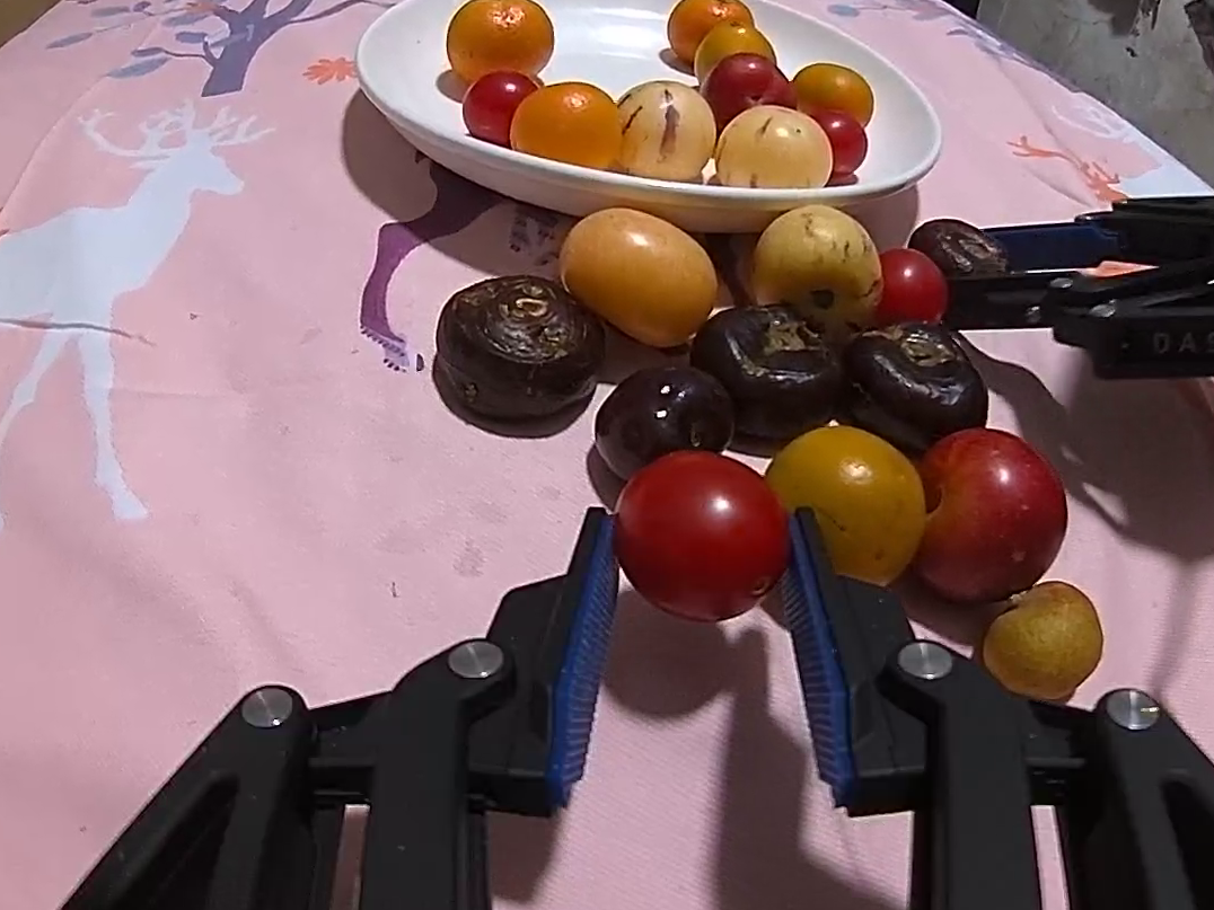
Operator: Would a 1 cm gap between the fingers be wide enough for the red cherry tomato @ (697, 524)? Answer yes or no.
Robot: no
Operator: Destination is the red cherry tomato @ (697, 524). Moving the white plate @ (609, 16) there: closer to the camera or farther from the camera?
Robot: closer
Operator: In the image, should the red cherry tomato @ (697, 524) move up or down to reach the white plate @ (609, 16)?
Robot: up
